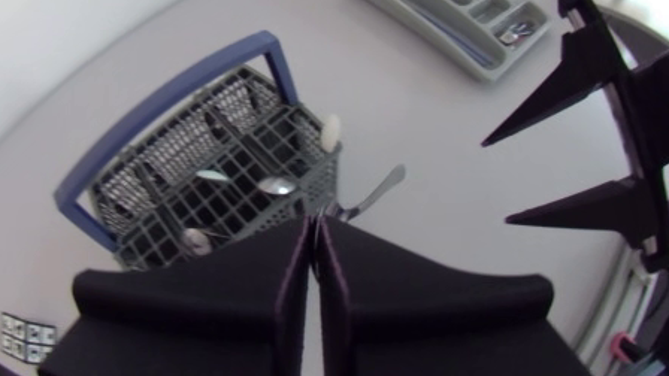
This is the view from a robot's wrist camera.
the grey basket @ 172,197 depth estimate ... 27 centimeters
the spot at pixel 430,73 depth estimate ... 48 centimeters
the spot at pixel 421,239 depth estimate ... 38 centimeters
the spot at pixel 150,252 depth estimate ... 25 centimeters
